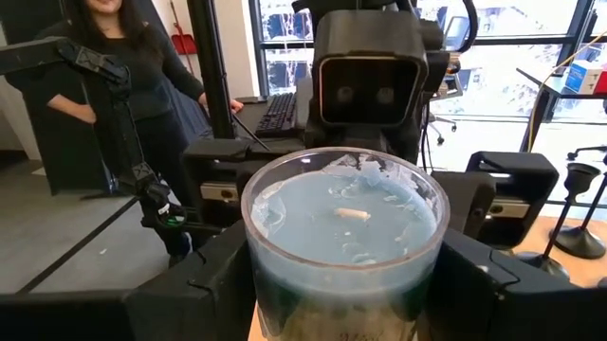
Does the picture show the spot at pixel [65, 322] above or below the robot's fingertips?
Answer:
Below
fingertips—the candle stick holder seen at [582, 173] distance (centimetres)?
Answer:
About 39.7 centimetres
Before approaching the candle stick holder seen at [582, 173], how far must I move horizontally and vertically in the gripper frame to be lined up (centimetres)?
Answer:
Right 31.0 centimetres; down 7.3 centimetres
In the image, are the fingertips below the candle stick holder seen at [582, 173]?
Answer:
Yes
